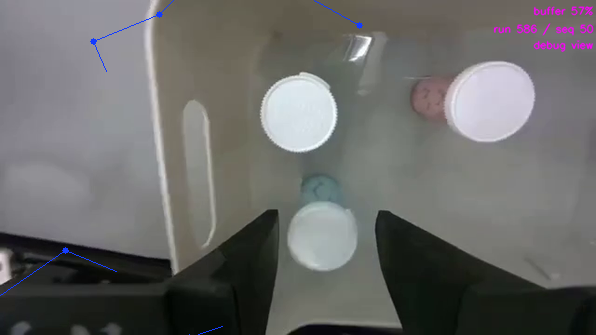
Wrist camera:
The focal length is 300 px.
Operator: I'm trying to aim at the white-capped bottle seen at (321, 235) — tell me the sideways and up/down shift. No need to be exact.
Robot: Shift it 1 mm to the left and 13 mm down.
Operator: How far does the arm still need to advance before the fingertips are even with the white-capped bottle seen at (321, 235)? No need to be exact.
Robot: I'd say 12 mm.
